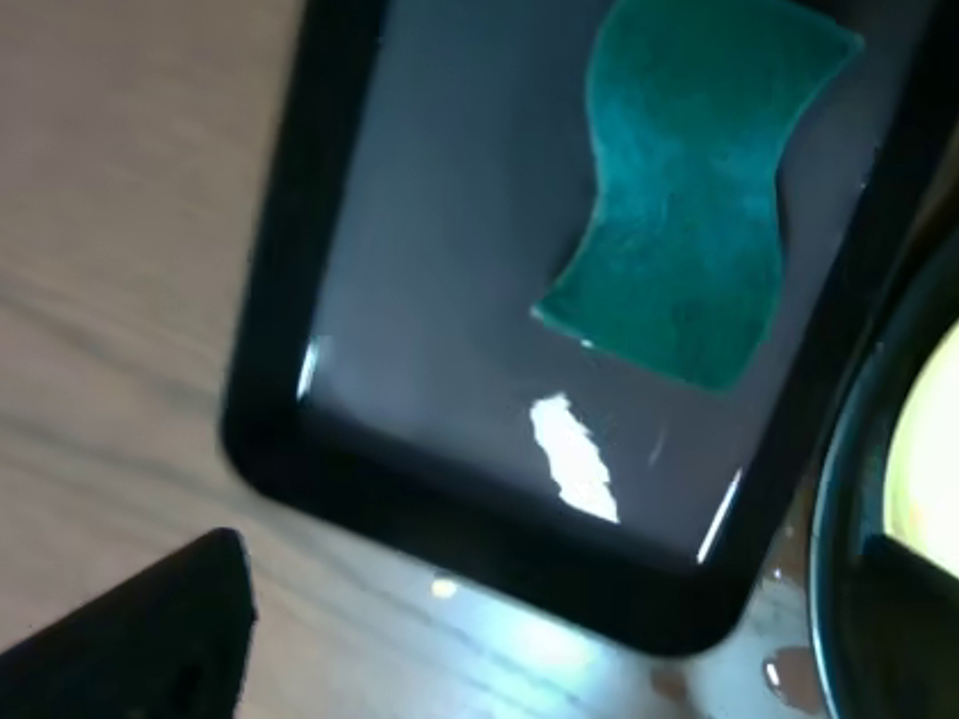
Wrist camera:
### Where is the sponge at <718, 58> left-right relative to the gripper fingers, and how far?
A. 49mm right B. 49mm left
A. 49mm right

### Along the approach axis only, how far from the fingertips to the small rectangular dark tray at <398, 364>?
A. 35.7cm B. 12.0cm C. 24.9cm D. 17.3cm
D. 17.3cm

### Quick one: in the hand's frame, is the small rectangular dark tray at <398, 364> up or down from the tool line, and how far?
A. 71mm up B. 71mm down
B. 71mm down

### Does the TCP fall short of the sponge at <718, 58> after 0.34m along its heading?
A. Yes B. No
B. No

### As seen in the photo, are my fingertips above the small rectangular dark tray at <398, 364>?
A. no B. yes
A. no

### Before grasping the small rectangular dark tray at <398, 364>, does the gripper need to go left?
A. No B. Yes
B. Yes

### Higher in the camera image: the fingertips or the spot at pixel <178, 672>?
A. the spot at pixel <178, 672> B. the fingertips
B. the fingertips

